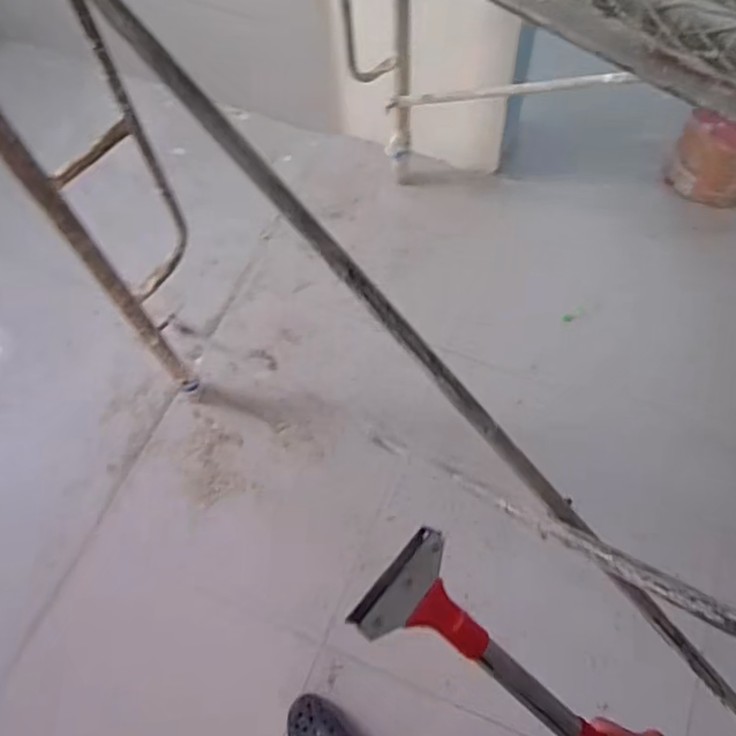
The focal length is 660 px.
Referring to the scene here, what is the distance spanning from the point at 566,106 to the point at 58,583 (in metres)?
2.02

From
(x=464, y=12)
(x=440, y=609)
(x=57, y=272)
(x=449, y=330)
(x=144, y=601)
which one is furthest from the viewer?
(x=449, y=330)

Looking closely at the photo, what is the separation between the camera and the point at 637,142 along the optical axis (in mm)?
2032

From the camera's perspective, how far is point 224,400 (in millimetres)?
1853

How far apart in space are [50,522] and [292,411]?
688 mm

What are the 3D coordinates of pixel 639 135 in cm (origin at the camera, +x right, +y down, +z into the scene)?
(85.7, -73.3, 202.1)

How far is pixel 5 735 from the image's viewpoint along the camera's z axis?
1.63 m

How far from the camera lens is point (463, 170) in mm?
2042

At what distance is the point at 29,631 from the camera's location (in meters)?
1.70

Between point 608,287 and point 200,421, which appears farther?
point 608,287

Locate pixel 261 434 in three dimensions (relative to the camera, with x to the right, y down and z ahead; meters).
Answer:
(-0.285, 0.178, 1.807)

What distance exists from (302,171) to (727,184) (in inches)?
51.72

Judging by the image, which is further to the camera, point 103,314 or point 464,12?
point 103,314

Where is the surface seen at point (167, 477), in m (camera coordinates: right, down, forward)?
(-0.526, 0.287, 1.790)

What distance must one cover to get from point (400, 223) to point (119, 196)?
3.147 ft

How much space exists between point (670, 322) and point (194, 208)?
61.29 inches

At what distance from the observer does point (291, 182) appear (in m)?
2.07

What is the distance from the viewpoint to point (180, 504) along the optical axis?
1776 mm

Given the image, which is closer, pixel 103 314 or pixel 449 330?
pixel 103 314

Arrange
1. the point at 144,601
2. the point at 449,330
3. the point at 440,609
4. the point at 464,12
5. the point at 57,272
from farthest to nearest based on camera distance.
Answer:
the point at 449,330
the point at 57,272
the point at 144,601
the point at 464,12
the point at 440,609

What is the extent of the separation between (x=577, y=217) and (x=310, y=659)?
161.1 centimetres

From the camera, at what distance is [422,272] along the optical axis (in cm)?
214.0

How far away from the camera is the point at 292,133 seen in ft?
7.44
